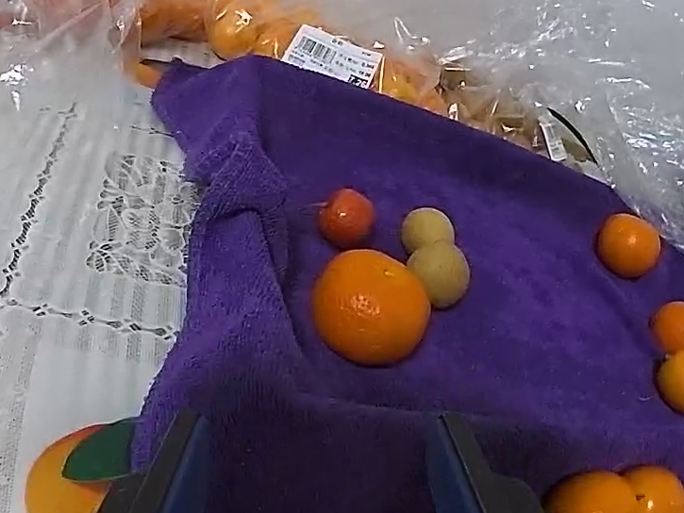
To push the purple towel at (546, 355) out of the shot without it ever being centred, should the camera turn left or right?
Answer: left
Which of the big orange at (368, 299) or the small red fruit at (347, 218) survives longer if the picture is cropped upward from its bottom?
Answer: the small red fruit
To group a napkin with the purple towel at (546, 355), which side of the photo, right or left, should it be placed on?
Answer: right
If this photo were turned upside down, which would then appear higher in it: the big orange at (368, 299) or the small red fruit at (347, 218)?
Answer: the big orange
